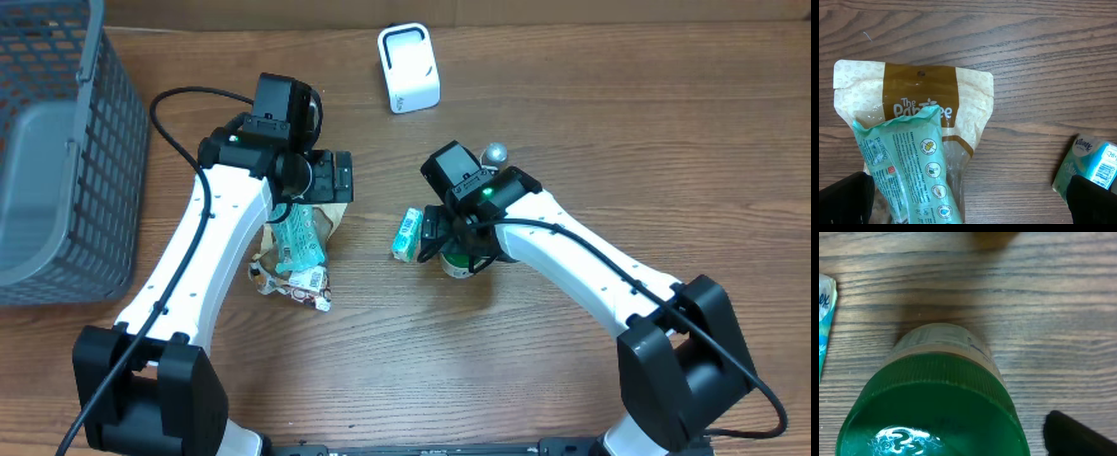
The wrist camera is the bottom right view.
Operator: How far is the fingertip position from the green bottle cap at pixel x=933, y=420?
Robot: 2.0 cm in a straight line.
